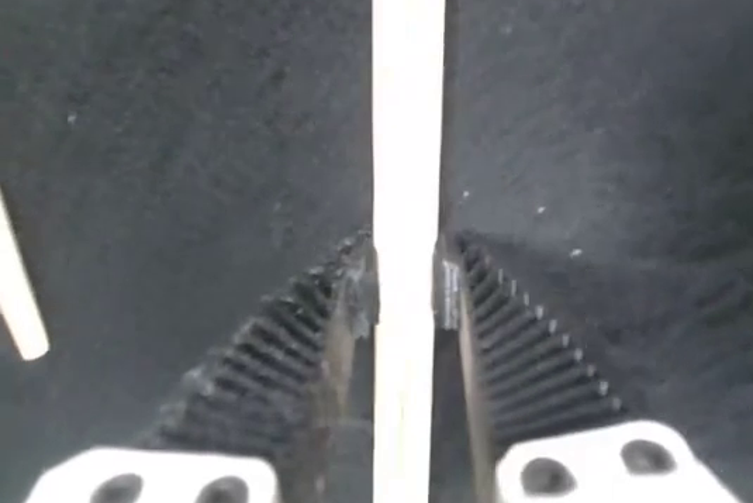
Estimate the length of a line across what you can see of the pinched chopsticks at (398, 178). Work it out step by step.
Actual size: about 1.2 cm
Edge pixels: (373, 178), (439, 178)
Size in pixels = 439 - 373 = 66 px
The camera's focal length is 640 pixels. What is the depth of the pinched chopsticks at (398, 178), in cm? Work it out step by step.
Depth = focal length * actual size / size in pixels = 640 * 1.2 / 66 = 11.6 cm
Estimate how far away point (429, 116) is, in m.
0.114
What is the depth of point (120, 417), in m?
0.135
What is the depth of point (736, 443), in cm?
14.1
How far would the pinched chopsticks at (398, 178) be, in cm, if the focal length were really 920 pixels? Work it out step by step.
Depth = focal length * actual size / size in pixels = 920 * 1.2 / 66 = 16.7 cm
